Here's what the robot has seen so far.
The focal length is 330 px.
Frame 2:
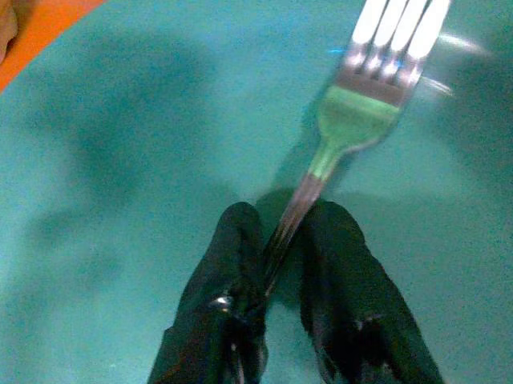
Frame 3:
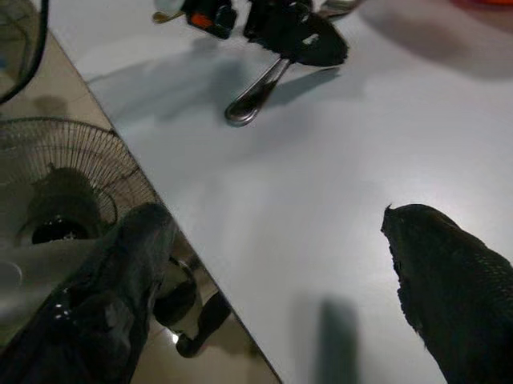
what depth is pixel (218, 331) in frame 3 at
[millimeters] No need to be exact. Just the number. 795
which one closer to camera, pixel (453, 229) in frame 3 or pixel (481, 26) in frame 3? pixel (453, 229) in frame 3
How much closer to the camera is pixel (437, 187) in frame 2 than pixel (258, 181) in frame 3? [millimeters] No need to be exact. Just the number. 81
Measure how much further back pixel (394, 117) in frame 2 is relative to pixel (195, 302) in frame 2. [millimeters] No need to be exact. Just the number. 29
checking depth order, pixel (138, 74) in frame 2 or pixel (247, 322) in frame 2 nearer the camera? pixel (247, 322) in frame 2
